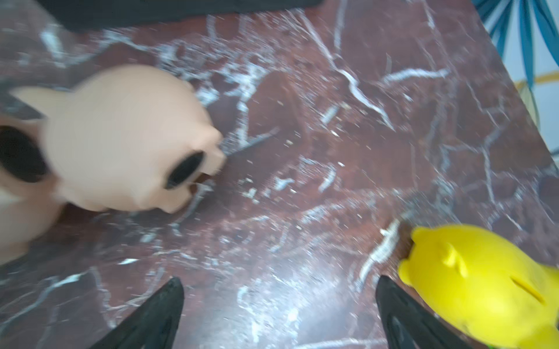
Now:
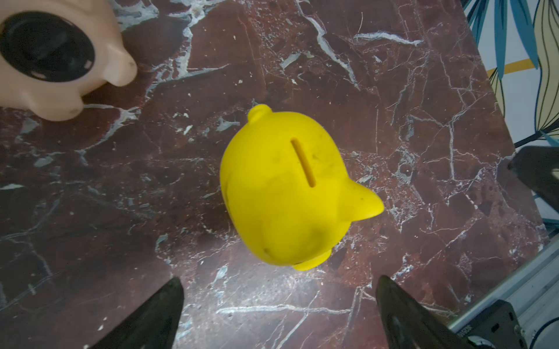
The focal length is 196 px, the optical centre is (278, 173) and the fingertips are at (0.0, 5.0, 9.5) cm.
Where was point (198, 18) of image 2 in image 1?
[249, 92]
